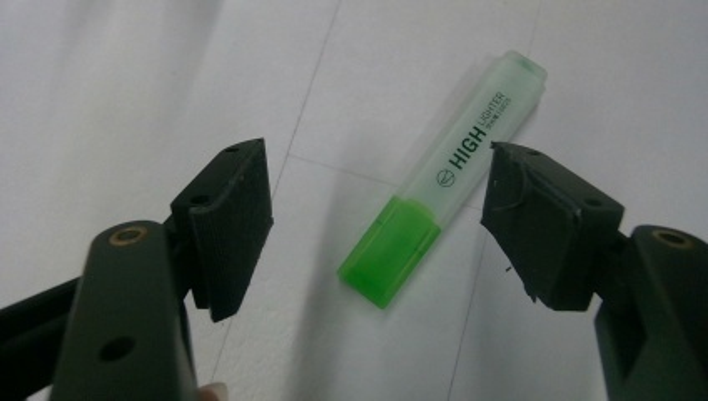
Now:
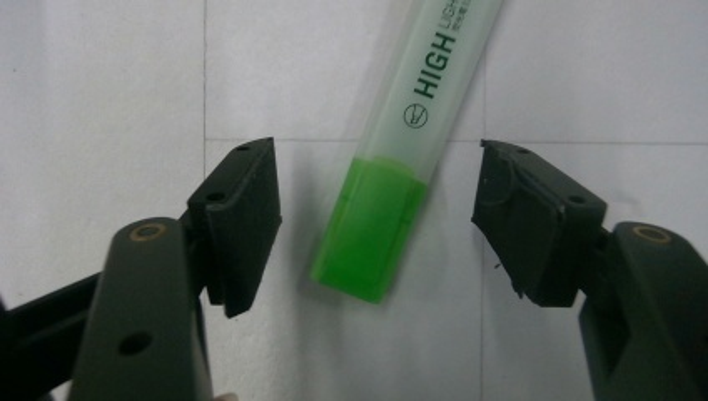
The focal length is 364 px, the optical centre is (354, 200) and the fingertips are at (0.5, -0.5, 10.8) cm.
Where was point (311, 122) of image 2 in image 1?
[368, 164]
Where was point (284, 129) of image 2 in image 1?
[347, 163]
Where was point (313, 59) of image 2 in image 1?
[382, 121]
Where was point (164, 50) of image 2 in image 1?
[279, 87]
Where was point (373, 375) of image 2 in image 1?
[364, 372]
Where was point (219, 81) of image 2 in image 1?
[311, 117]
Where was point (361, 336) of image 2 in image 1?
[363, 337]
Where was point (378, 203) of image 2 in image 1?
[403, 232]
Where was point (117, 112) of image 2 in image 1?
[231, 118]
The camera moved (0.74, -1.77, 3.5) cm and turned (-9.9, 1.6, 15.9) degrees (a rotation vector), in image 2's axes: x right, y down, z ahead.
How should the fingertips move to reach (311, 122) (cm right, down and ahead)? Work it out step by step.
Same point in image 1: (368, 164)
Lens distortion: small
With the camera's turn undone = (368, 164) rotated by (9.9, -1.6, -15.9) degrees = (339, 98)
Parallax in x = 339 - 311 = 28 px
Pixels from centre = 339 - 354 = -15 px
Depth = (focal length × move right - pixels from centre × move ahead) / parallax = (364 × 0.74 - (-15) × 3.5) / 28 = (269.36 - (-52.5)) / 28 = 321.86 / 28 = 11.5 cm
Right of the camera = (x - centre x) × depth / focal length = (311 - 354) × 11.5 / 364 = -1.4 cm
Down from the camera = (y - centre y) × depth / focal length = (122 - 200) × 11.5 / 364 = -2.5 cm
Offset = (right, down, depth) - fingertips = (-1.4, -2.5, 11.5) - (0.5, -0.5, 10.8) = (-1.9, -2.0, 0.7) cm
Is that point where the fingertips would close? maybe
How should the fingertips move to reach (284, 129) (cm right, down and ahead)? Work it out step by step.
Same point in image 1: (347, 163)
Lens distortion: small
With the camera's turn undone = (347, 163) rotated by (9.9, -1.6, -15.9) degrees = (317, 103)
Parallax in x = 317 - 284 = 33 px
Pixels from centre = 317 - 354 = -37 px
Depth = (focal length × move right - pixels from centre × move ahead) / parallax = (364 × 0.74 - (-37) × 3.5) / 33 = (269.36 - (-129.5)) / 33 = 398.86 / 33 = 12.1 cm
Right of the camera = (x - centre x) × depth / focal length = (284 - 354) × 12.1 / 364 = -2.3 cm
Down from the camera = (y - centre y) × depth / focal length = (129 - 200) × 12.1 / 364 = -2.4 cm
Offset = (right, down, depth) - fingertips = (-2.3, -2.4, 12.1) - (0.5, -0.5, 10.8) = (-2.8, -1.9, 1.3) cm
Is that point where the fingertips would close? no
